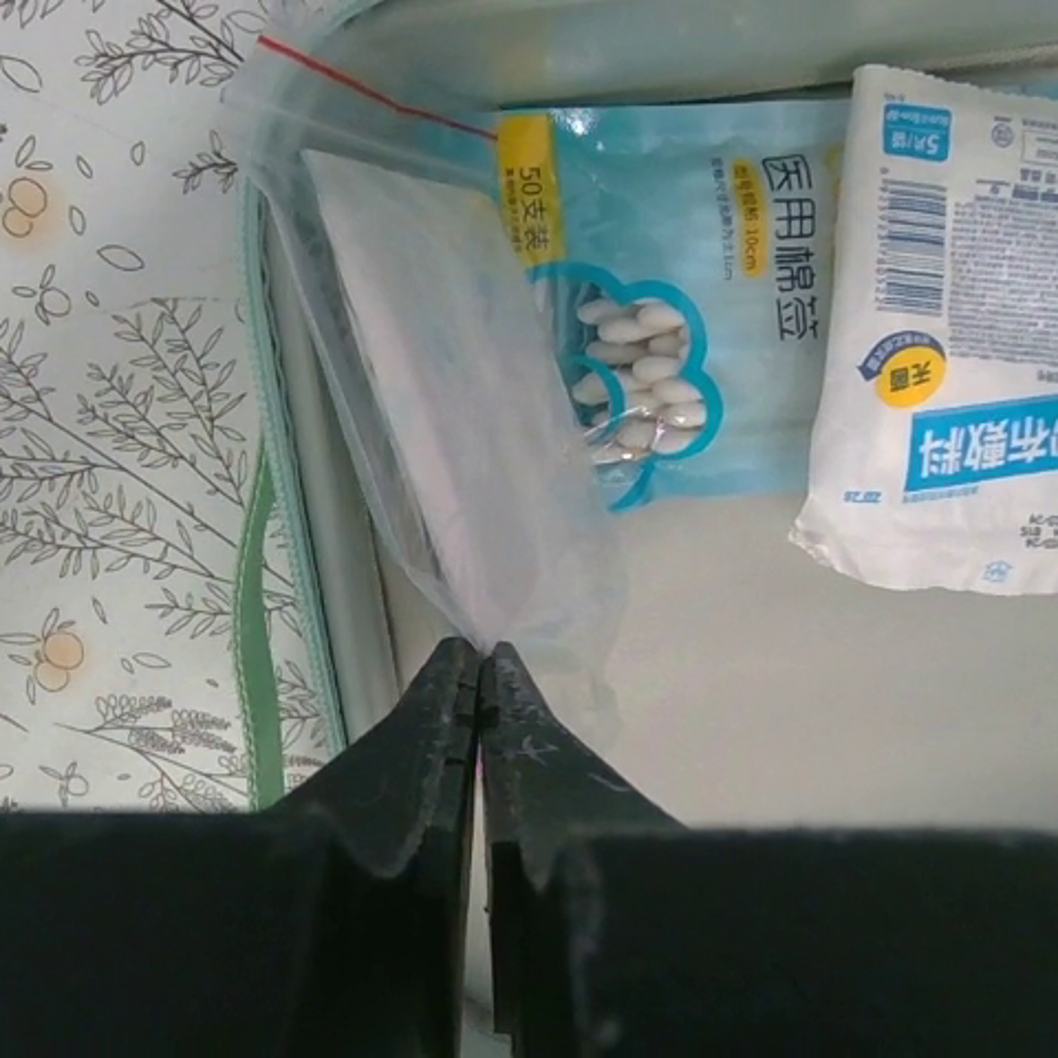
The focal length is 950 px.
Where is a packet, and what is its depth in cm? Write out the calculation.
Location: (1001, 446)
Opposite edges: (981, 591), (1049, 102)
Span in the image = √((1049 − 981)² + (591 − 102)²) = 494 px
Real span ≈ 10.6 cm
Depth = focal length × real span / span in the image = 950 × 10.6 / 494 = 20.4 cm
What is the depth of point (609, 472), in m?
0.22
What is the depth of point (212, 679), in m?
0.24
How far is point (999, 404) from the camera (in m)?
0.20
